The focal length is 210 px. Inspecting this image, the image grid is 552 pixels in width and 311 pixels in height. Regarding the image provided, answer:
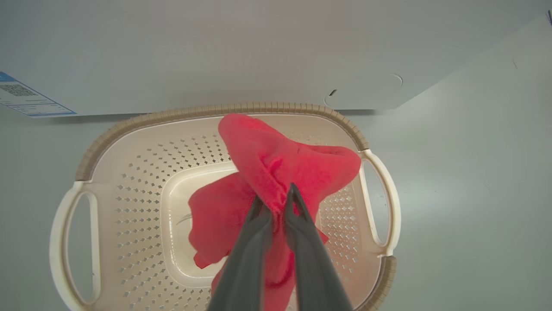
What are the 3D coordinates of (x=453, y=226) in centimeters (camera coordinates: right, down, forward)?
(33.4, 14.0, 38.4)

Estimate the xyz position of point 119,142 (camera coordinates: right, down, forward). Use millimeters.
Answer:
(-139, -8, 189)

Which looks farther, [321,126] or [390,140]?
[390,140]

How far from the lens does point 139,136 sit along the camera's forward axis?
196 mm

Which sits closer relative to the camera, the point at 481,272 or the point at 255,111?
the point at 255,111

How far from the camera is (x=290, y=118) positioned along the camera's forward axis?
213 mm

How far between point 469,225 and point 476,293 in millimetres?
119

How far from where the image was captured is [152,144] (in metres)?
0.214

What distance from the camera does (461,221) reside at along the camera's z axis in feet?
1.282

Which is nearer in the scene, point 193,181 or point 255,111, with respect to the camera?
point 255,111

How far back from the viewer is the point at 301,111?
20.5 centimetres

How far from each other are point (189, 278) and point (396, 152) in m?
0.393

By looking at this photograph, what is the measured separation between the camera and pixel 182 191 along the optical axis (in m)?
0.287

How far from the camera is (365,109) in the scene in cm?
40.4

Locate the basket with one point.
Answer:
[215,108]

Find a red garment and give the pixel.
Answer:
(262,151)

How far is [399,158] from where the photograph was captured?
39.5 centimetres

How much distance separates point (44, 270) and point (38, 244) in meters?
0.031

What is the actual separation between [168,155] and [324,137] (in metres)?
0.172
